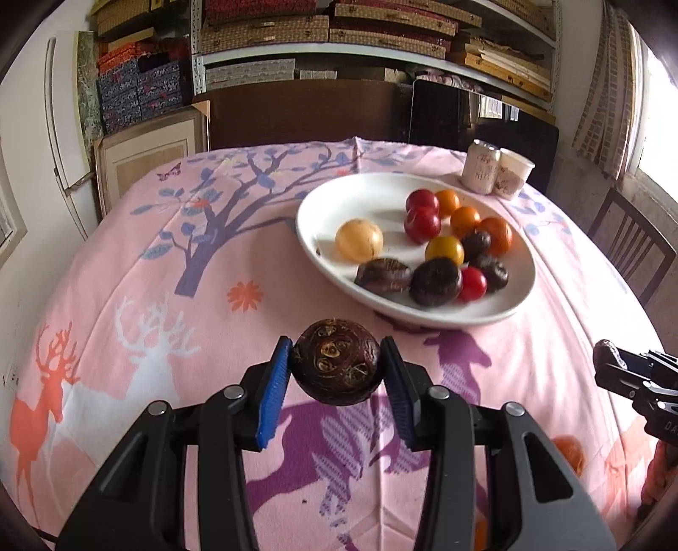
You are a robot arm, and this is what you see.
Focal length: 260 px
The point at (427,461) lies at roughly 0.126 m from the camera.
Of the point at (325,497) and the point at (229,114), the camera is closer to the point at (325,497).
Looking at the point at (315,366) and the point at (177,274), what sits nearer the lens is the point at (315,366).
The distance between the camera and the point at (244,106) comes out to 0.872 m.
